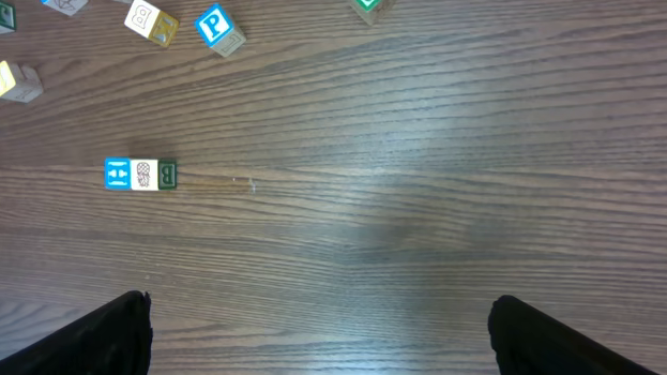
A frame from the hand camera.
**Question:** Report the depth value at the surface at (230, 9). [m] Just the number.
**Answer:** 0.342

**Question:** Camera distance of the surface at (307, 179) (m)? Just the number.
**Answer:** 0.336

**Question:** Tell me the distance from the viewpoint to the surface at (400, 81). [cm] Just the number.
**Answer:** 31.5

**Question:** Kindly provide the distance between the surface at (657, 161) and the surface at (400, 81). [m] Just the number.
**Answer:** 0.217

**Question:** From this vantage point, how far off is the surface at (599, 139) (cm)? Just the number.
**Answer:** 28.7

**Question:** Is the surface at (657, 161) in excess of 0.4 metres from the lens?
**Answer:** no

